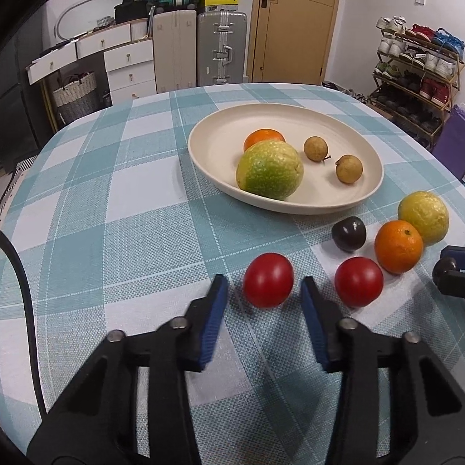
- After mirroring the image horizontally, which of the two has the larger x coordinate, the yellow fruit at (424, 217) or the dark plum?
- The dark plum
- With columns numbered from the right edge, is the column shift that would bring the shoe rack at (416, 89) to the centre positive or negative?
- Positive
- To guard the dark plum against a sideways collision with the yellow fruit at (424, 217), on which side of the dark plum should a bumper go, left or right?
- Right
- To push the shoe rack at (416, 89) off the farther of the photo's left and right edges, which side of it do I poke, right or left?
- Right
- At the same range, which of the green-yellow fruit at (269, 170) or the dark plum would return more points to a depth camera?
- The green-yellow fruit
